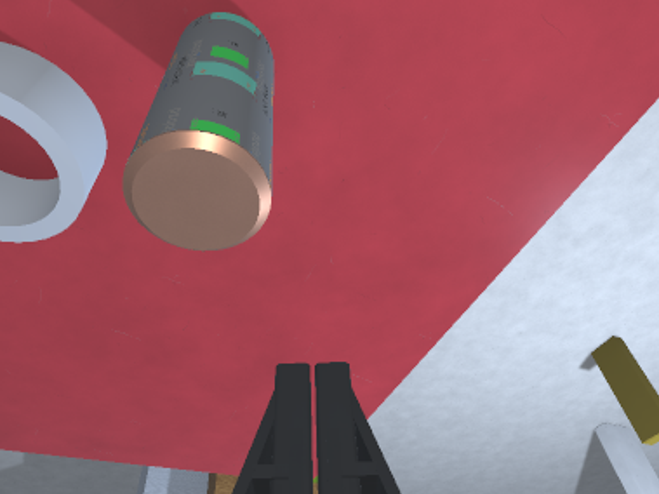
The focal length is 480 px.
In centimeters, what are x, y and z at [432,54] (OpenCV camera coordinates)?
(5.8, -10.9, 28.0)

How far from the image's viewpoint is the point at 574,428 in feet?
7.146

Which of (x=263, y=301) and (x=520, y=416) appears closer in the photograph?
(x=263, y=301)

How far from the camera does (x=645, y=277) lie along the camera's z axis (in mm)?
1525

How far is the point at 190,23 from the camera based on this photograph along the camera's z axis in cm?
25.3

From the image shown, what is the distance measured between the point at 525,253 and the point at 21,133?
135.5cm

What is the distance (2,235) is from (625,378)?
1847 mm

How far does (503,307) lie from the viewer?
5.147 feet

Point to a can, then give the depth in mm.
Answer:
[207, 140], 159 mm

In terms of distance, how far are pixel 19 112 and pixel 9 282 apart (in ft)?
0.636

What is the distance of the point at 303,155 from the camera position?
1.038ft

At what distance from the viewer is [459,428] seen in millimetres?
2102

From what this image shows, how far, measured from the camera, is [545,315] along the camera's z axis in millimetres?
1615

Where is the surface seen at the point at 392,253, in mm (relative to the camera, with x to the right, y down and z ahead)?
(49, 5, 381)

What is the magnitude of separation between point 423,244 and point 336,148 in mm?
111

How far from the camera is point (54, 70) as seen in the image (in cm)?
26.3
